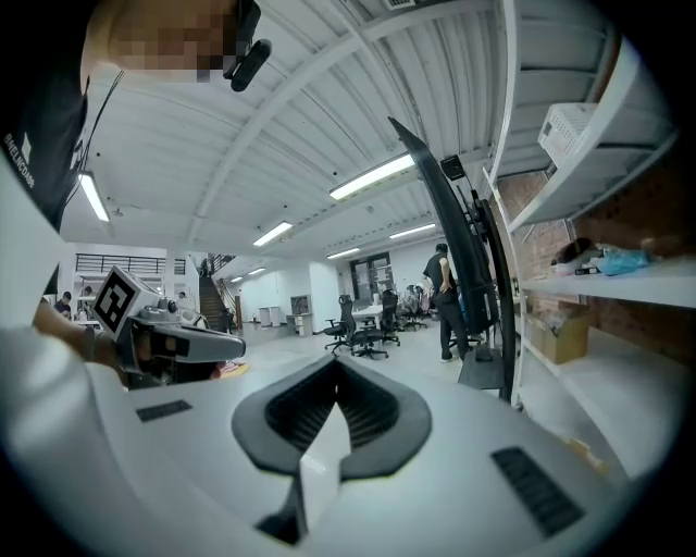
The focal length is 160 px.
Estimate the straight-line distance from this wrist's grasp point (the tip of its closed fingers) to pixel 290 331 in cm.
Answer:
535.4

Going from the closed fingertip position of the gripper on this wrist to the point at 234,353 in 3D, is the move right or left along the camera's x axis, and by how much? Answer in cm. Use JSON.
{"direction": "left", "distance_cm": 11.2}

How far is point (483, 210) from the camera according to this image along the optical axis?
0.601 meters

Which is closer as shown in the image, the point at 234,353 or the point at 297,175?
the point at 234,353

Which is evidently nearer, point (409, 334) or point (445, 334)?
point (445, 334)

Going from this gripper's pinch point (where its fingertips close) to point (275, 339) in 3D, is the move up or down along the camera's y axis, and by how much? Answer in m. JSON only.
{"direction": "down", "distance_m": 1.819}

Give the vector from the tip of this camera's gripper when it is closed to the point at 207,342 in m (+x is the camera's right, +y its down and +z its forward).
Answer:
(-0.131, 0.015, 0.029)

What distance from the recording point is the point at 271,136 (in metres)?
1.375

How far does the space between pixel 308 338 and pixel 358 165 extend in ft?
13.849

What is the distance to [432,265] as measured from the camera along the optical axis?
204.9cm

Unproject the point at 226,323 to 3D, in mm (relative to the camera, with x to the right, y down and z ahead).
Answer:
(-2553, 1061, 3180)

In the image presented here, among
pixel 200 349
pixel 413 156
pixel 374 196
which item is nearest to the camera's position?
pixel 200 349

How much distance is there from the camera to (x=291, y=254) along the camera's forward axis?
4829 millimetres

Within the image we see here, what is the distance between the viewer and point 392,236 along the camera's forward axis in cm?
425.2

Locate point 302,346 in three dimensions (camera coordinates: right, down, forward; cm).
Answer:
(-90.7, 167.6, 369.8)

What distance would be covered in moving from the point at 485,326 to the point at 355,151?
225.4 cm

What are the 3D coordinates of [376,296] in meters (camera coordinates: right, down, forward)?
(0.902, 0.507, 4.058)

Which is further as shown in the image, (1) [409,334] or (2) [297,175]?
(1) [409,334]

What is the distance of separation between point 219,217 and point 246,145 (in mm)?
1894

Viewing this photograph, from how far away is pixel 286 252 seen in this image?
15.510 ft

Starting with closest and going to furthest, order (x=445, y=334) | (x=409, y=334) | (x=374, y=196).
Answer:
(x=445, y=334)
(x=374, y=196)
(x=409, y=334)

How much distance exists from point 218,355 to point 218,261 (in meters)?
6.238

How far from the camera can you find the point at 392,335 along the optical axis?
3.233 metres

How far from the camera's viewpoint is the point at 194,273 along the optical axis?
15.067 feet

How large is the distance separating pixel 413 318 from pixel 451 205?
428.7cm

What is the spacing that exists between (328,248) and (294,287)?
160.8 cm

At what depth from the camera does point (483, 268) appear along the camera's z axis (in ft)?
1.827
